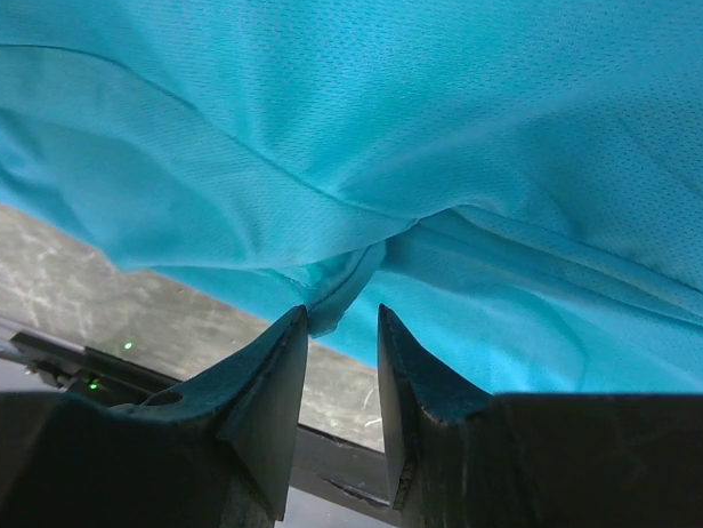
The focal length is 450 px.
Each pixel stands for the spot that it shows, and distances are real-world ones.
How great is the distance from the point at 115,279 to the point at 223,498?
9.40 inches

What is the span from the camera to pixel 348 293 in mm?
160

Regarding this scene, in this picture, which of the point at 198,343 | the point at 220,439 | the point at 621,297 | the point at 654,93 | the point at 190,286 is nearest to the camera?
the point at 220,439

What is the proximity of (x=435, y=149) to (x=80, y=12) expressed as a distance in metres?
0.110

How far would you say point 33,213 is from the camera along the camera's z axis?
8.31 inches

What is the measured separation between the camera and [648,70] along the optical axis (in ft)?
0.303

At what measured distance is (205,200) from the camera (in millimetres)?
156

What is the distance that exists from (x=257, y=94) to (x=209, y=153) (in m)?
0.032

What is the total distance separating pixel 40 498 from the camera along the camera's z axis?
0.034 meters

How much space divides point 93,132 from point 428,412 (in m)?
0.154

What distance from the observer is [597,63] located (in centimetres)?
9.3

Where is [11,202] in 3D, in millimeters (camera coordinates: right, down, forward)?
(-162, -29, 213)

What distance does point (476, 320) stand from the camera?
0.172 meters

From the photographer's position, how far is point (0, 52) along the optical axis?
0.146m

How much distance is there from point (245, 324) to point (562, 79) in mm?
200

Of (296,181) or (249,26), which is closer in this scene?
(249,26)

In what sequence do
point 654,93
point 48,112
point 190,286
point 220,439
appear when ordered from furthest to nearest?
point 190,286 → point 48,112 → point 654,93 → point 220,439

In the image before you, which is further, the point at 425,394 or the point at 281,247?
the point at 281,247

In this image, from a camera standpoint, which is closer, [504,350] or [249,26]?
[249,26]

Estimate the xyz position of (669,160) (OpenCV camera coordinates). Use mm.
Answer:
(75, -24, 103)

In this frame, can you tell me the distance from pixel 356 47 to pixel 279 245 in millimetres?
68

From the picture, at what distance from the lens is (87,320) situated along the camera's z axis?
328 mm

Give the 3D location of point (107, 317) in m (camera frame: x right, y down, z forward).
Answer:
(-0.169, 0.037, 0.311)
